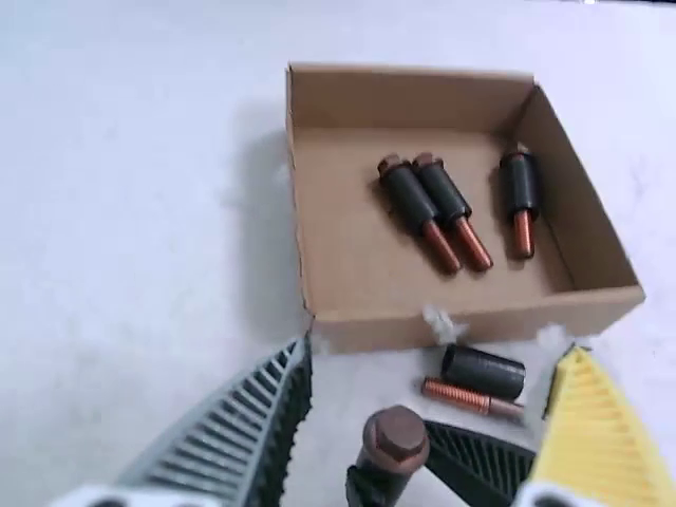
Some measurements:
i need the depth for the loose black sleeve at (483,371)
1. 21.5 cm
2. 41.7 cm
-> 1
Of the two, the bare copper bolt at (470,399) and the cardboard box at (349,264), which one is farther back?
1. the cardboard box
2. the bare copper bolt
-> 1
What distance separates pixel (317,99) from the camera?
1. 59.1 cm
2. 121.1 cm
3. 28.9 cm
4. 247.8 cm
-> 3
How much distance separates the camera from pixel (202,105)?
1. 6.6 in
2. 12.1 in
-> 2
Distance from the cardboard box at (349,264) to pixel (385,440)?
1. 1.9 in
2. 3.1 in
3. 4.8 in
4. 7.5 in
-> 3
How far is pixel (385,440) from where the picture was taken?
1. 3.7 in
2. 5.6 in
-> 2
